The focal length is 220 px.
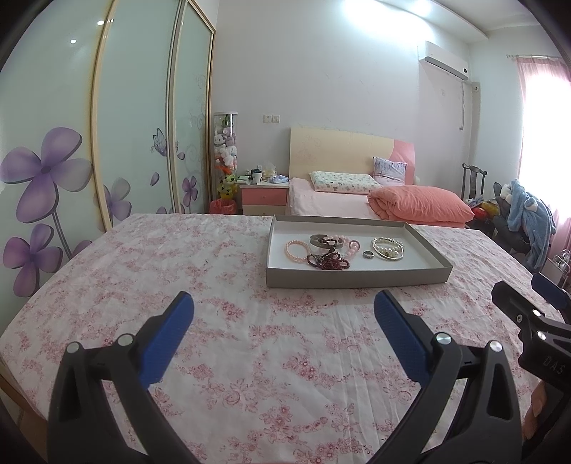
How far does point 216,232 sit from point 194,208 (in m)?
1.67

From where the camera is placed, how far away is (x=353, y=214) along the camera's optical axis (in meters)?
1.48

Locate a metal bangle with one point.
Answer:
[321,238]

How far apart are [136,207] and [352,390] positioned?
133.0 cm

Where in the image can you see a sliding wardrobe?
[107, 143]

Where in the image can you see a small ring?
(368, 254)

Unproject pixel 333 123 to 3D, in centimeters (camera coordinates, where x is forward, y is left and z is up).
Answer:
(212.6, -52.2, 118.2)

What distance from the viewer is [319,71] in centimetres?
186.6

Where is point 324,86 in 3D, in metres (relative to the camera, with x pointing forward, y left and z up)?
(1.944, -0.429, 1.569)

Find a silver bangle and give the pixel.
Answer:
(388, 249)

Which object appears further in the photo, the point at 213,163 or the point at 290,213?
the point at 213,163

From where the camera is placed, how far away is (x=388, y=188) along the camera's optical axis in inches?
55.70

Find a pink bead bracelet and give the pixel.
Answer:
(296,252)

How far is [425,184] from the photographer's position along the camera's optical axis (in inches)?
94.64

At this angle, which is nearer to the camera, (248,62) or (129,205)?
(129,205)

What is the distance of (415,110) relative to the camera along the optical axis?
2010 mm

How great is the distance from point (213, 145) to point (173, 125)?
2.960 feet

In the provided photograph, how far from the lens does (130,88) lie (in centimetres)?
77.5

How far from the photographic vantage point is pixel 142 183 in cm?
110.4

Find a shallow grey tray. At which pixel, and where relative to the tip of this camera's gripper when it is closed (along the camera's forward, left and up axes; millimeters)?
(350, 278), offset (172, -95, -31)

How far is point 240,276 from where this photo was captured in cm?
33.6

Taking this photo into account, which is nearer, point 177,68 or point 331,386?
point 331,386

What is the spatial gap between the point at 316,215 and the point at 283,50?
188.8 centimetres
